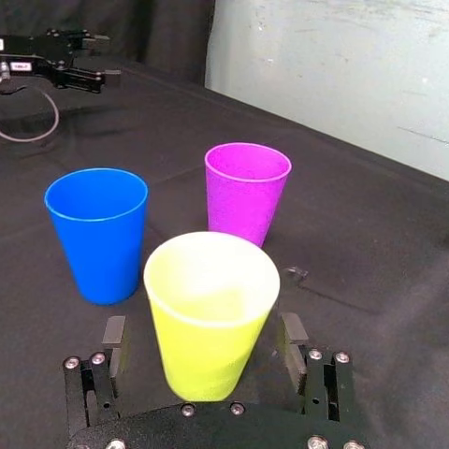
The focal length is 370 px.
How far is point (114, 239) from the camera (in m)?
0.220
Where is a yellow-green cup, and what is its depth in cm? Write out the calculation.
Position in the image: (211, 284)
Edges: (201, 232), (235, 385)
Apparent size = sqrt((235 - 201)^2 + (385 - 232)^2) = 157 px
Actual size: about 8.6 cm
Depth = focal length * actual size / apparent size = 370 * 8.6 / 157 = 20.3 cm
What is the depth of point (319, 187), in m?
0.408
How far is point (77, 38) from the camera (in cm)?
46.1
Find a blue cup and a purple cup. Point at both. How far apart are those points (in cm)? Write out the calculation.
Blue cup: pixel (95, 205), depth: about 26.7 cm
Purple cup: pixel (260, 168), depth: about 30.3 cm
Gap across the image: about 13.1 cm
Depth gap = 30.3 - 26.7 = 3.6 cm
Total distance = sqrt(gap across the image^2 + depth gap^2) = sqrt(13.1^2 + 3.6^2) = 13.6 cm
